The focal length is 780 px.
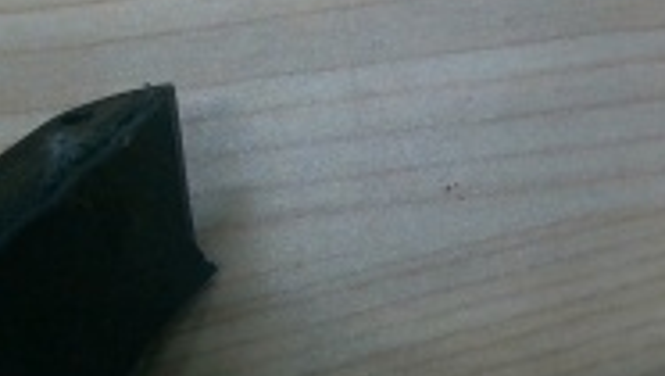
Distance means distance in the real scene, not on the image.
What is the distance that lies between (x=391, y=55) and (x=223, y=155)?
2.6 cm

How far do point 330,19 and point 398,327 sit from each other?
0.146 ft

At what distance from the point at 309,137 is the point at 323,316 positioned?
2.4cm

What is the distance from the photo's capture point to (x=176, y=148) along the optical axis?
87mm

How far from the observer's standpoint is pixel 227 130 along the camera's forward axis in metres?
0.11

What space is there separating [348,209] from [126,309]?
32mm

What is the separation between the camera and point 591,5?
105 millimetres

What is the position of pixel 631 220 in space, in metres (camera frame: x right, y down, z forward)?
(0.038, 0.004, 0.095)

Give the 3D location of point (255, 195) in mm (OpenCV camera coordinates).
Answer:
(-9, 1, 107)

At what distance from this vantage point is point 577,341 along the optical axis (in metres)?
0.09

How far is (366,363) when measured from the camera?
3.82 inches

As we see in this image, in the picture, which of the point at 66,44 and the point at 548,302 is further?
the point at 66,44

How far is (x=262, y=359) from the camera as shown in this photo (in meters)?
0.10

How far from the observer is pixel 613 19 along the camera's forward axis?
0.340 ft

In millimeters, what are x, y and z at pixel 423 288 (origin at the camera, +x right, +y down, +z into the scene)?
(12, 12, 98)

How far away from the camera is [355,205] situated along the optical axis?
0.339ft

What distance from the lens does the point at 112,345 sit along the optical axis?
0.260 ft

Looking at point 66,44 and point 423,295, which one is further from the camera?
point 66,44

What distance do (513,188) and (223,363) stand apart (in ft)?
0.14
